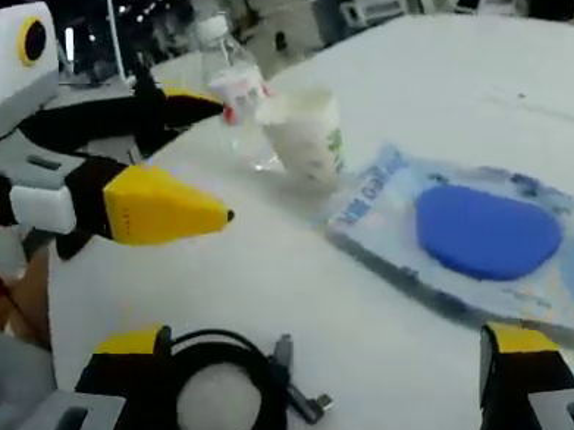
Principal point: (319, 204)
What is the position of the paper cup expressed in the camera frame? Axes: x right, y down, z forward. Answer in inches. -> (-0.7, -2.2, 9.1)
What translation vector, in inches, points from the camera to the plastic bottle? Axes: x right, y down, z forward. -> (-3.4, -4.5, 11.1)
